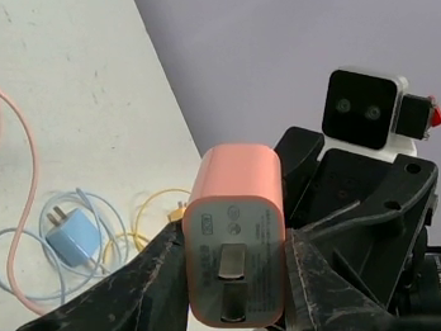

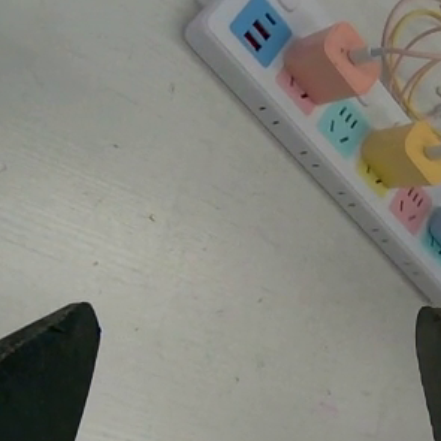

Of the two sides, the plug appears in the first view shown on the left.
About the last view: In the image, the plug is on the right.
